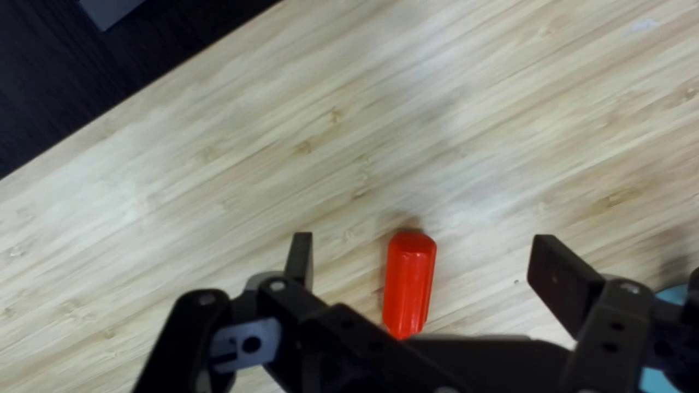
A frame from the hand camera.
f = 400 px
Q: Taking depth into account, what's the distance between point <218, 241> and point <374, 61>, in cm? Round it. Return JSON.
A: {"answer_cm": 13}
Q: Taking depth into account, what's the distance between point <565, 269> and point <458, 280>, in cm? Round it. Return JSON.
A: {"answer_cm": 12}
Q: Taking depth into account, what's the distance between point <79, 63> and point <112, 43>, in cm? Round it. Return JSON.
A: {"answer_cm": 10}
Q: How far back from the lens is point <374, 61>, in cm? Round it. Return JSON.
A: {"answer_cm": 19}
Q: farther from camera: point <565, 269> than point <90, 356>? Return JSON.
A: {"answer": false}
